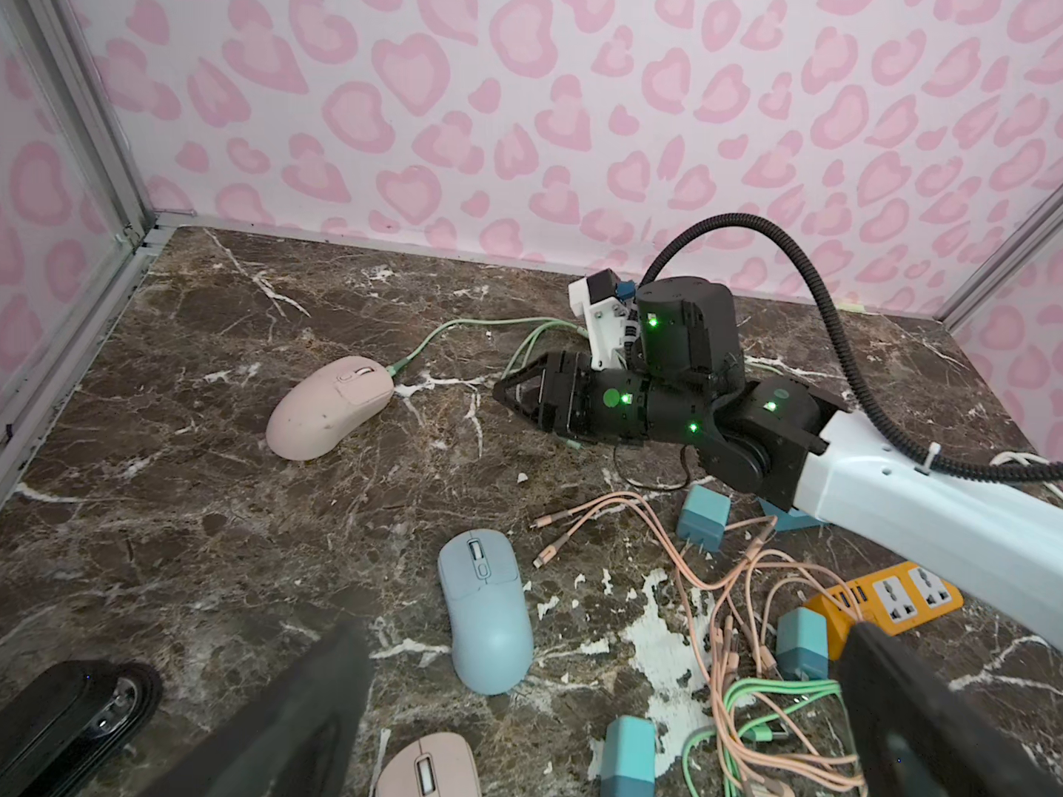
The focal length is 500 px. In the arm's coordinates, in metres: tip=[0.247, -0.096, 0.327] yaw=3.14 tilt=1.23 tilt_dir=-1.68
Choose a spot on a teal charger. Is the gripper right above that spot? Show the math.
Teal charger: pixel (627, 759)
Going straight down, the gripper lands at: (469, 791)
Offset right in the picture ~ 0.097 m
Offset up in the picture ~ 0.015 m
Picture right, in the arm's axes = (cos(yaw), sin(yaw)) = (cos(3.14), sin(3.14)) = (-1.000, 0.002)
Picture up, in the arm's axes = (-sin(yaw), cos(yaw)) = (-0.002, -1.000)
Move = offset right * picture right + offset up * picture up = 0.097 * (-1.000, 0.002) + 0.015 * (-0.002, -1.000) = (-0.097, -0.015) m
Target = tip + move = (0.247, -0.096) + (-0.097, -0.015) = (0.150, -0.111) m
Distance to move = sqrt((-0.097)**2 + (-0.015)**2) = 0.098 m
Lined up (within 0.02 m)? 0.098 >= 0.02, so no
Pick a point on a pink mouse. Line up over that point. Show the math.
Pink mouse: pixel (346, 392)
Going straight down, the gripper lands at: (469, 791)
Offset right in the picture ~ -0.151 m
Offset up in the picture ~ 0.254 m
Picture right, in the arm's axes = (cos(yaw), sin(yaw)) = (cos(3.14), sin(3.14)) = (-1.000, 0.002)
Picture up, in the arm's axes = (-sin(yaw), cos(yaw)) = (-0.002, -1.000)
Move = offset right * picture right + offset up * picture up = -0.151 * (-1.000, 0.002) + 0.254 * (-0.002, -1.000) = (0.150, -0.254) m
Target = tip + move = (0.247, -0.096) + (0.150, -0.254) = (0.397, -0.350) m
Distance to move = sqrt(0.150**2 + (-0.254)**2) = 0.295 m
Lined up already (within 0.02 m)? 0.295 >= 0.02, so no
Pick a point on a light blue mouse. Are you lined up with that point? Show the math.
Light blue mouse: pixel (479, 571)
Going straight down, the gripper lands at: (469, 791)
Offset right in the picture ~ -0.014 m (measured parallel to the ground, though from here the point appears right of the landing spot)
Offset up in the picture ~ 0.122 m
Picture right, in the arm's axes = (cos(yaw), sin(yaw)) = (cos(3.14), sin(3.14)) = (-1.000, 0.002)
Picture up, in the arm's axes = (-sin(yaw), cos(yaw)) = (-0.002, -1.000)
Move = offset right * picture right + offset up * picture up = -0.014 * (-1.000, 0.002) + 0.122 * (-0.002, -1.000) = (0.014, -0.122) m
Target = tip + move = (0.247, -0.096) + (0.014, -0.122) = (0.261, -0.218) m
Distance to move = sqrt(0.014**2 + (-0.122)**2) = 0.123 m
Lined up (within 0.02 m)? 0.123 >= 0.02, so no
